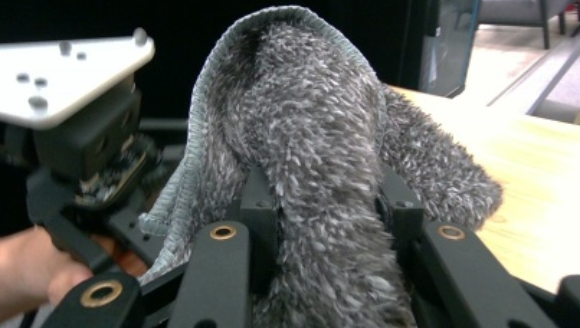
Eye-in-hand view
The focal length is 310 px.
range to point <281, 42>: 11.1 cm
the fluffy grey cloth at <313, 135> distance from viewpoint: 8.6 cm
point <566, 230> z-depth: 28.2 cm
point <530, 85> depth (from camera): 190.2 cm
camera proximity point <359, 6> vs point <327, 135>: point <327, 135>
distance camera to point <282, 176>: 8.2 cm
